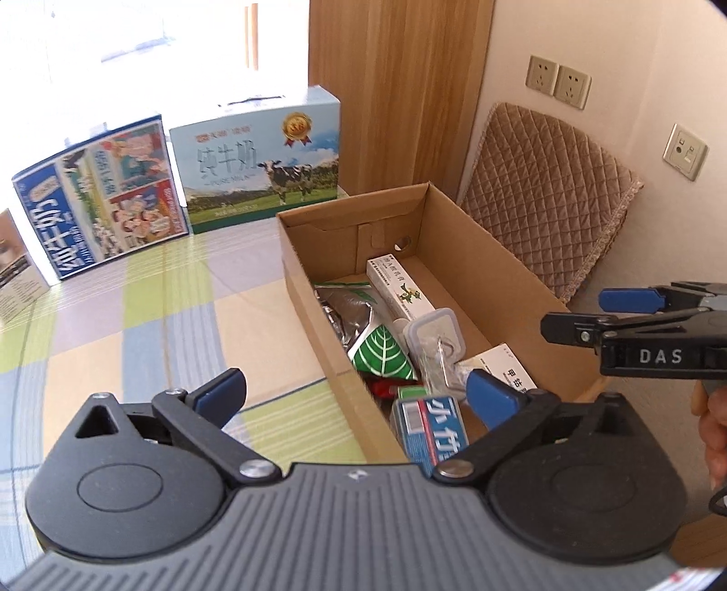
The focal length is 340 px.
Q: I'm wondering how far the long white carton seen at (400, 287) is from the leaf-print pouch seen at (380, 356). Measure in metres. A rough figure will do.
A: 0.14 metres
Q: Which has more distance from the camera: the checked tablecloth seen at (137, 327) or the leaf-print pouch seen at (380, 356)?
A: the checked tablecloth
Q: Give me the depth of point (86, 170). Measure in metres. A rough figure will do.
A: 0.36 metres
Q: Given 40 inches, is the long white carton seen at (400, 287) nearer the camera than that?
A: yes
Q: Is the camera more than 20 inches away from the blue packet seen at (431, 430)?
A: no
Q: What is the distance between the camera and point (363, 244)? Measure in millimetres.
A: 455 millimetres
